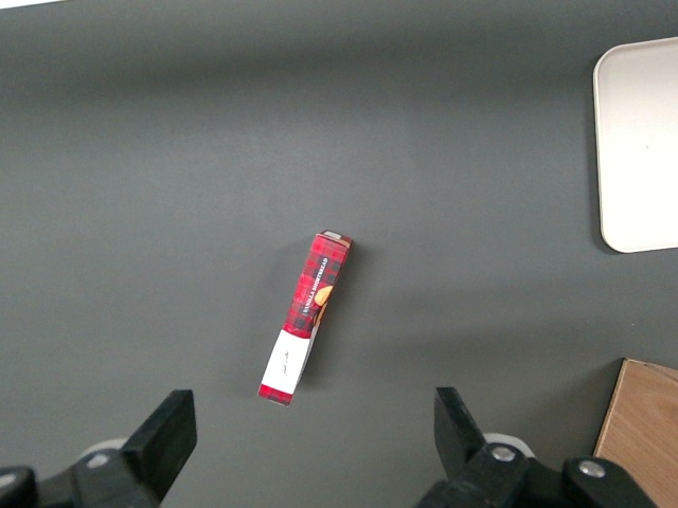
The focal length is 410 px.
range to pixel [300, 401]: 587 millimetres.
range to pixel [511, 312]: 556 millimetres.
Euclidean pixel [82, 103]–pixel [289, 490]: 615 millimetres.
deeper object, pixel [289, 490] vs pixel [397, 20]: Pixel [289, 490].
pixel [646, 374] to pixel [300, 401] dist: 454 millimetres.
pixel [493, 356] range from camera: 566 millimetres.
